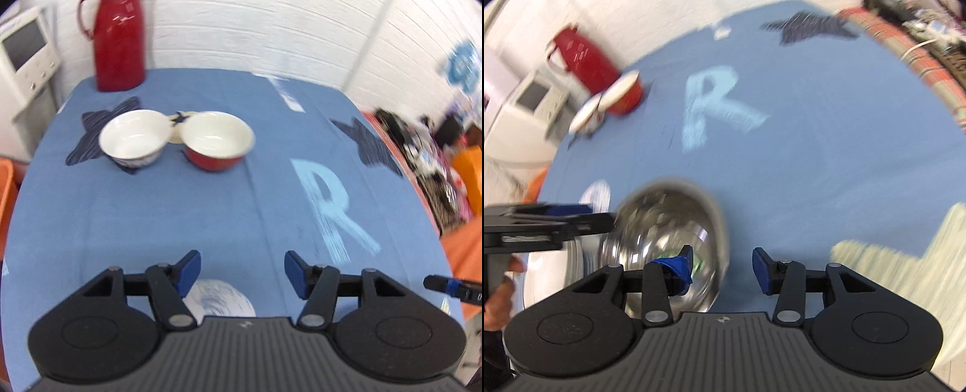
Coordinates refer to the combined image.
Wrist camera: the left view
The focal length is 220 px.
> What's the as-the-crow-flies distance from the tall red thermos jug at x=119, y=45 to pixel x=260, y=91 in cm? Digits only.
37.3
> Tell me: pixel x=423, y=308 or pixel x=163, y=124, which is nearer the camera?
pixel x=423, y=308
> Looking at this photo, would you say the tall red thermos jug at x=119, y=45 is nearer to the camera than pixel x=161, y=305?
no
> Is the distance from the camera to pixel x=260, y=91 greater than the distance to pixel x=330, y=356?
yes
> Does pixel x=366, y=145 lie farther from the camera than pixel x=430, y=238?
yes
